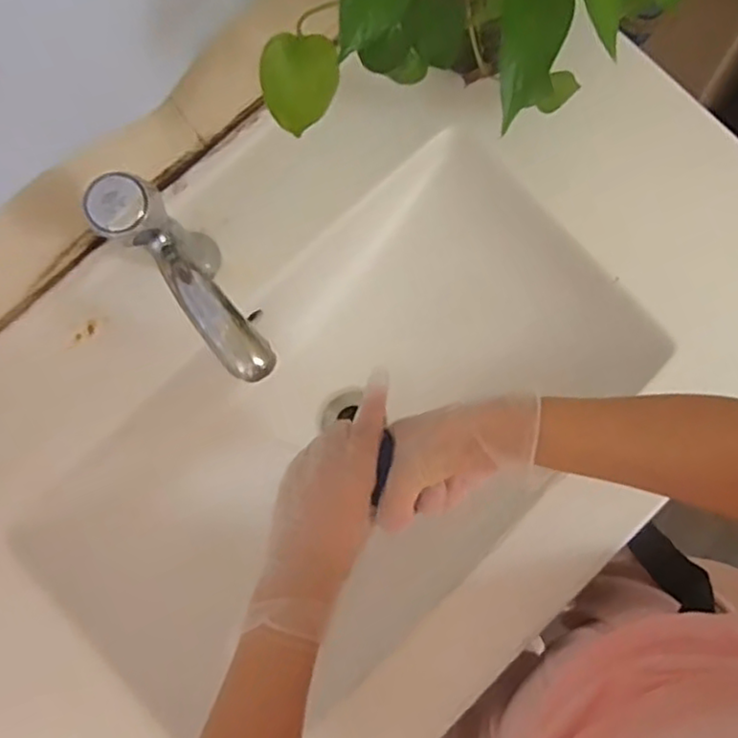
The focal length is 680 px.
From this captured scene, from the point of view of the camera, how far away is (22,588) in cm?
55.5

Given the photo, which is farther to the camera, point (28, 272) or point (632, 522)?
point (28, 272)

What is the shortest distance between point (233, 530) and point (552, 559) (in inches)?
10.84

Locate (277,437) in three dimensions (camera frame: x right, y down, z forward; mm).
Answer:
(-79, 63, 639)

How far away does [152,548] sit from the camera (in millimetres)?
586

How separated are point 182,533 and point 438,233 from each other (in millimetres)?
337

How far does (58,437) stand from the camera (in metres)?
0.569

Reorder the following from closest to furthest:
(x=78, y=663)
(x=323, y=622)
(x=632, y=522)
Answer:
(x=323, y=622)
(x=632, y=522)
(x=78, y=663)

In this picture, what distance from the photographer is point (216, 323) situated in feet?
1.523

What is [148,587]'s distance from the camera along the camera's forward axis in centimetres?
57.8

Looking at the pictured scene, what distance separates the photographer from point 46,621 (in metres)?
0.557

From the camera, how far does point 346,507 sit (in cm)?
46.6

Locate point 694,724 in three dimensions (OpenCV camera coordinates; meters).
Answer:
(0.144, 0.158, 0.283)

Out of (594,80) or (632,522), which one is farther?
(594,80)

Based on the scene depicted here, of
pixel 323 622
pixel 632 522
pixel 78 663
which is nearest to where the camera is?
pixel 323 622

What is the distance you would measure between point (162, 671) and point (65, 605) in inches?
3.50

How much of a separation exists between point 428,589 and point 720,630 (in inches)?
12.66

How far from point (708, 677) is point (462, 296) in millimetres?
381

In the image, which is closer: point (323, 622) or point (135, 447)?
point (323, 622)

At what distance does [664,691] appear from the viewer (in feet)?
1.121

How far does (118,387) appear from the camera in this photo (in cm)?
58.7

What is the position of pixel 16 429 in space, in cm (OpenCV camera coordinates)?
(-26.1, 4.6, 56.4)

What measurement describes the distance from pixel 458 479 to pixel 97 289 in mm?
336
